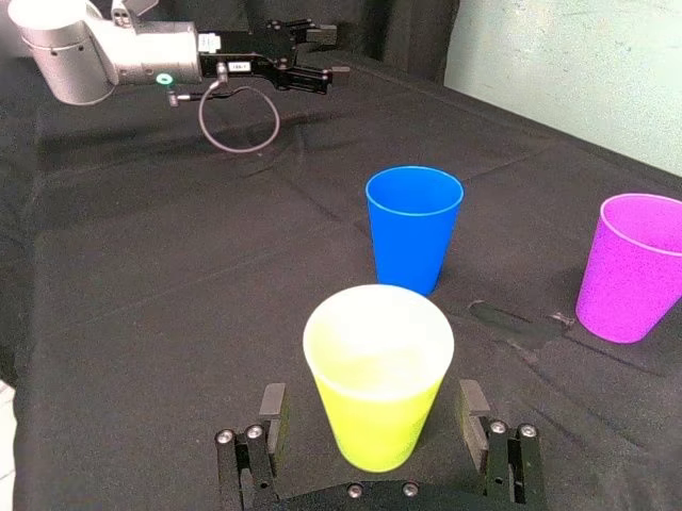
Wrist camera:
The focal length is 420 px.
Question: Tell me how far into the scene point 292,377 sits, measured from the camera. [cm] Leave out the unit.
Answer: 26.3

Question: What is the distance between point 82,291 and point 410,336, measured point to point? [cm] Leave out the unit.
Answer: 27.2

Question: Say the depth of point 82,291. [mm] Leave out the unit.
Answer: 331

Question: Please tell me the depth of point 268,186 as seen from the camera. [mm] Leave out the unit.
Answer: 449

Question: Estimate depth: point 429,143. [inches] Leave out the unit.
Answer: 20.6

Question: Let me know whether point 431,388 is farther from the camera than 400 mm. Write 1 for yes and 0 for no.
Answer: 0

